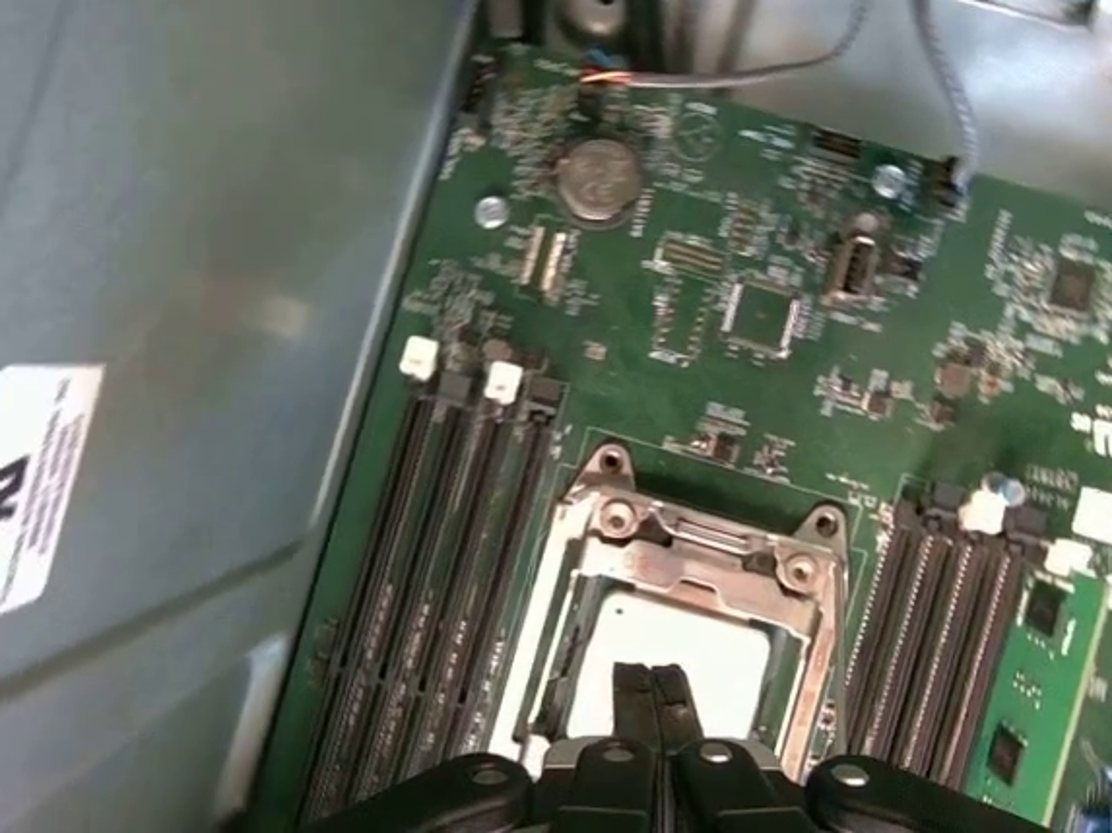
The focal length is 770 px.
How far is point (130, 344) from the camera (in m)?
0.098
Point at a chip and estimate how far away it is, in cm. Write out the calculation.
Pixel: (1076, 278)
Opposite edges: (1067, 310), (1078, 262)
Size in the image = √((1078 - 1067)² + (310 - 262)²) = 49 px
Actual size ≈ 1.2 cm
Depth = focal length × actual size / size in the image = 770 × 1.2 / 49 = 18.9 cm
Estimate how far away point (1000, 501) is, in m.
0.173
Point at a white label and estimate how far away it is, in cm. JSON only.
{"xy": [41, 406], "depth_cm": 8.5}
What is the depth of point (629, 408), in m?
0.193
